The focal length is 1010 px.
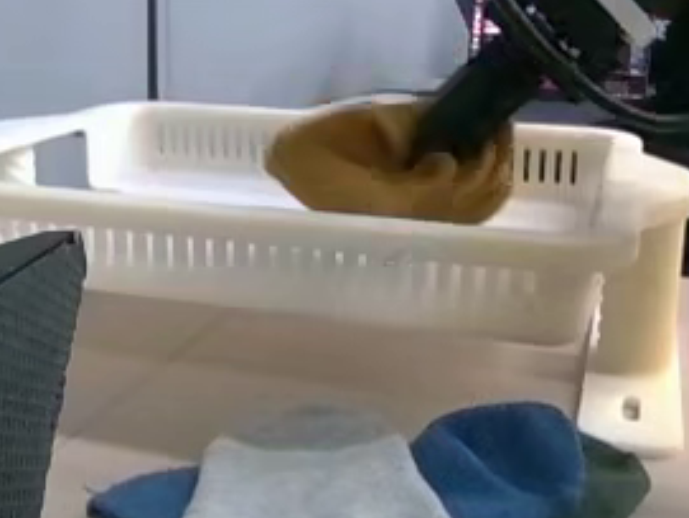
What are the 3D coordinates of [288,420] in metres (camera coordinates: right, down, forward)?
(-0.023, 0.068, 0.429)

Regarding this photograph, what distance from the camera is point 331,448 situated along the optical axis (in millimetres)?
380

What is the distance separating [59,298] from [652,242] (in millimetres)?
402

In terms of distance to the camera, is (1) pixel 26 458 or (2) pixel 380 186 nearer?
(1) pixel 26 458

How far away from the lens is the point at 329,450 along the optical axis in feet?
1.232

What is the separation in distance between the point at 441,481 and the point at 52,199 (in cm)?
21.3

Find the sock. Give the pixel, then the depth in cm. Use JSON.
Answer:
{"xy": [397, 161], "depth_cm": 44.7}

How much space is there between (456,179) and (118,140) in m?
0.321

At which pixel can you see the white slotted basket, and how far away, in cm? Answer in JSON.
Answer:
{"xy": [278, 245], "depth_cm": 41.2}

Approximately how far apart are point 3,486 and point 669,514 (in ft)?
1.146

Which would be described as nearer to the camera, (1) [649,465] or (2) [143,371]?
(1) [649,465]

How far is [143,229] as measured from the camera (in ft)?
1.418

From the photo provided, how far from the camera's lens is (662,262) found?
46.8 cm

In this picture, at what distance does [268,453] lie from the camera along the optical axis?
37.8 cm

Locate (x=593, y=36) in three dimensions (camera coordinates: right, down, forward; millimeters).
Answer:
(101, -90, 399)

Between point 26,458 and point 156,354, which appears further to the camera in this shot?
point 156,354

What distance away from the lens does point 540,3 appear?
398 millimetres

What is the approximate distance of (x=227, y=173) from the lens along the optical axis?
679 mm

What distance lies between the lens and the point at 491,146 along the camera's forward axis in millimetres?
449
